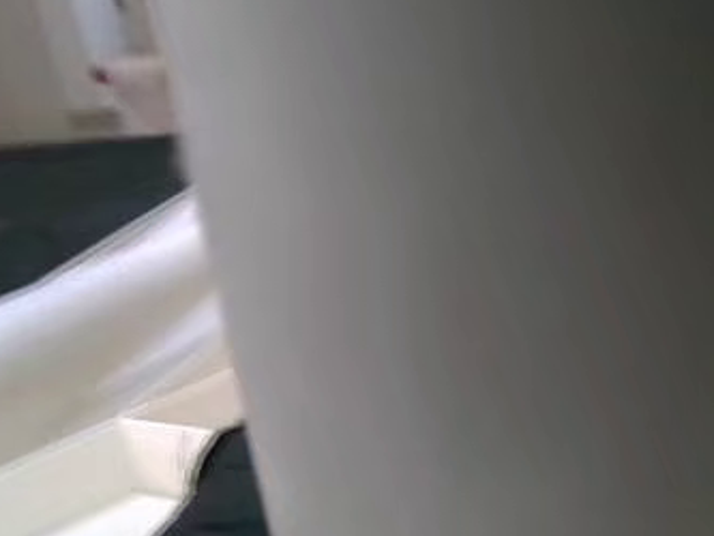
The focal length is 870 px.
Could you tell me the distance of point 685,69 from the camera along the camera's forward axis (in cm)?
3.9

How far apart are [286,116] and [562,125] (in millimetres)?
15

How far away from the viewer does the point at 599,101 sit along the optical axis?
0.133ft

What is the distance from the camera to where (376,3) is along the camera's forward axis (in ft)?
0.137

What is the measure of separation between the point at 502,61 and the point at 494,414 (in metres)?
0.019

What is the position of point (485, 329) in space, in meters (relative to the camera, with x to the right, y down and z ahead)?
(0.007, 0.003, 0.046)

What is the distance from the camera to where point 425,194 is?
4.5cm

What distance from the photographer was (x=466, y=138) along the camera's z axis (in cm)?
4.3

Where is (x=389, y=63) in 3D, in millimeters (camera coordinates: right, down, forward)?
(2, -10, 43)

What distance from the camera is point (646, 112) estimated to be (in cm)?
4.0

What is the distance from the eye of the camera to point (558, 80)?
0.041 m

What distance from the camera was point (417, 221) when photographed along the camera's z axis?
4.5 centimetres

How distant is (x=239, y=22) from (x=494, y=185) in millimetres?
16

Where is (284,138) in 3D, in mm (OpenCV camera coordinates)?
(-4, -7, 47)

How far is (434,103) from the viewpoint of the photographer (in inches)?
1.68

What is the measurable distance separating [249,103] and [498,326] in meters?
0.018
